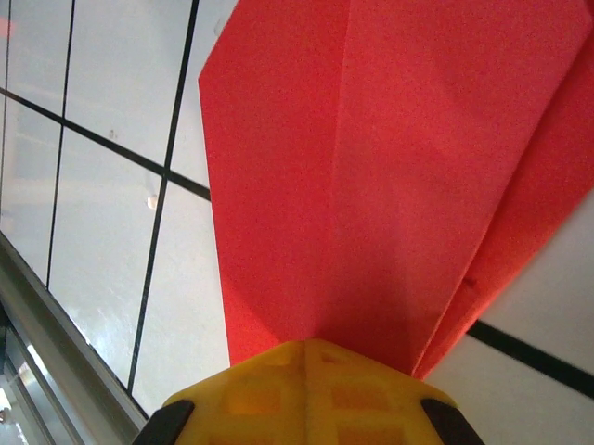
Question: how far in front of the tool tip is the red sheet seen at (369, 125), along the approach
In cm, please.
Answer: I'd say 1.4 cm.

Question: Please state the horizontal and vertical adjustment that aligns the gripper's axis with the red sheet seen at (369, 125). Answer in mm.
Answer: To line the gripper up with the red sheet seen at (369, 125) in its own frame, it should move 14 mm right and 56 mm up.

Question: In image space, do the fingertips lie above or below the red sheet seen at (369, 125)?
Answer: The fingertips appear below the red sheet seen at (369, 125) in the picture.

